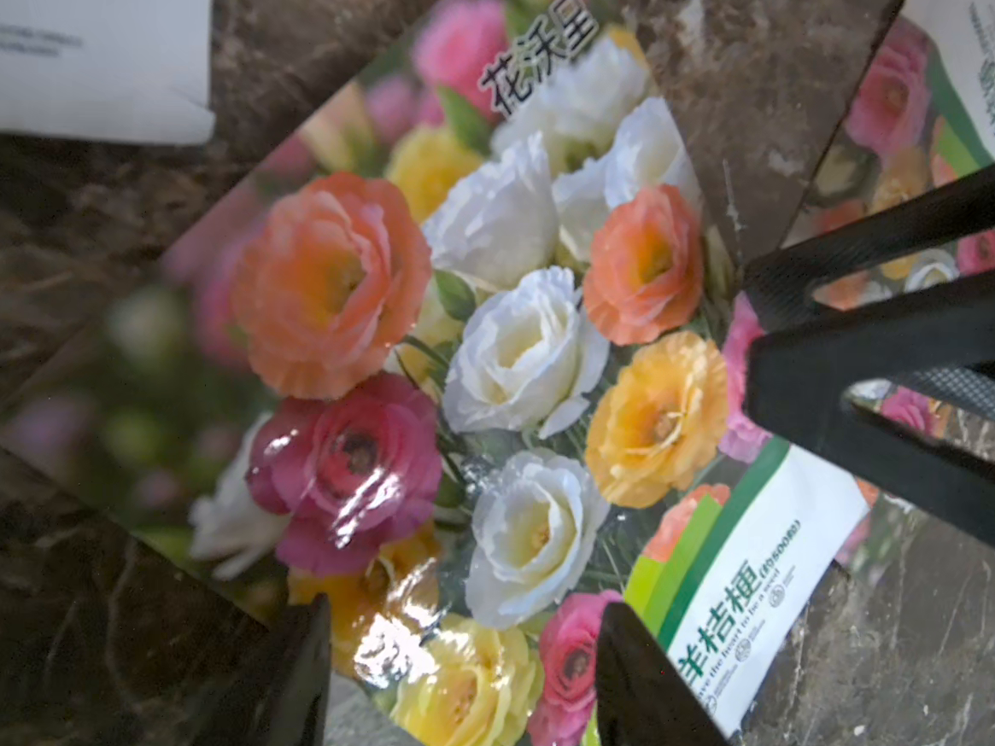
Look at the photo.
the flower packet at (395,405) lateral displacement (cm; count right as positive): -1
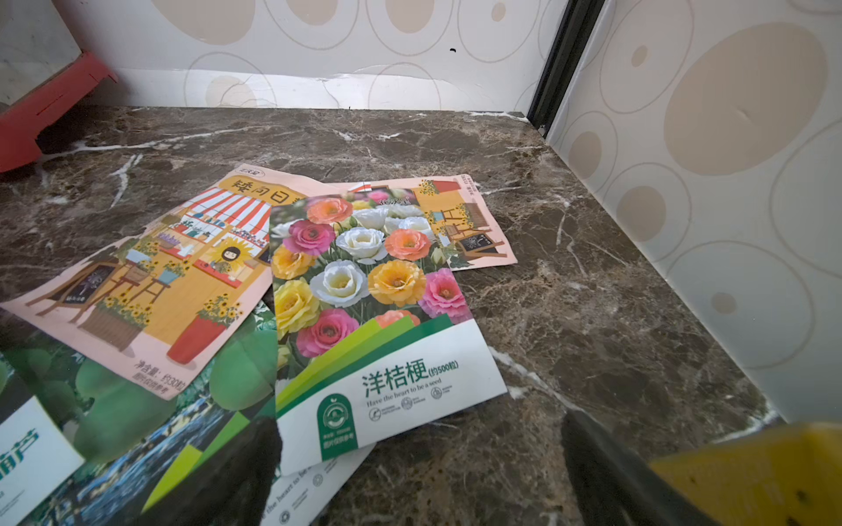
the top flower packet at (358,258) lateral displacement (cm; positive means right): -4
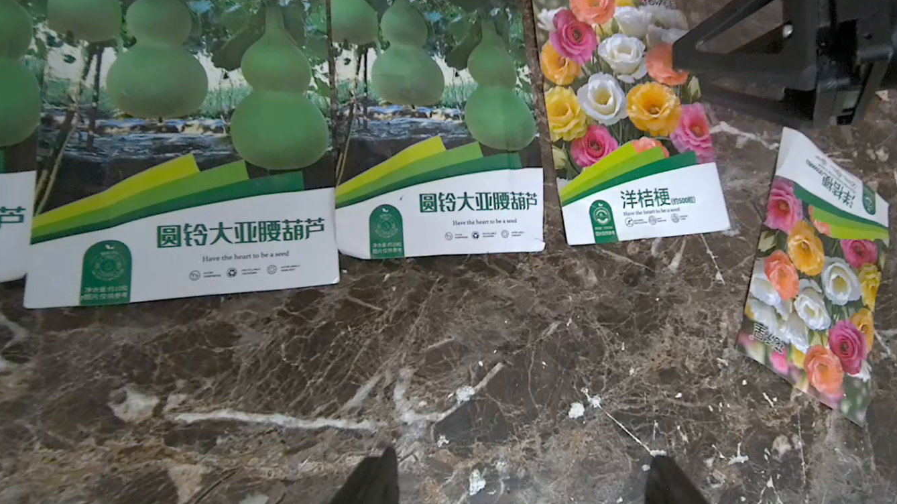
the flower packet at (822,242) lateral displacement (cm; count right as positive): 23
